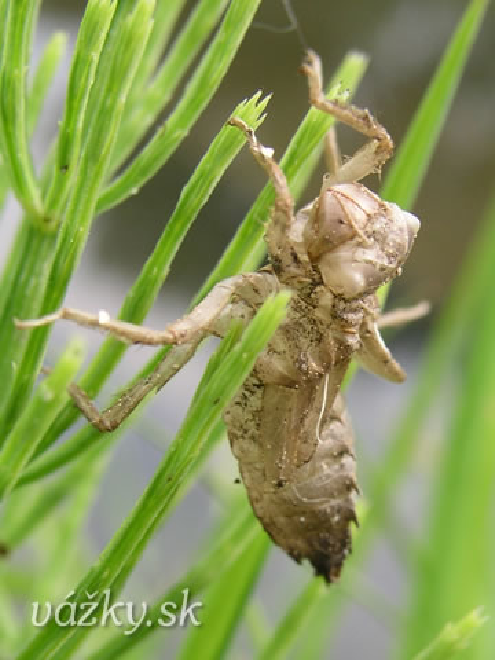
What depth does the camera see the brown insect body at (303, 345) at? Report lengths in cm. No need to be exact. The camera is 6 cm from the brown insect body at (303, 345).
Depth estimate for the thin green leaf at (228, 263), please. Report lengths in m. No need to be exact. Its depth is about 0.06 m.
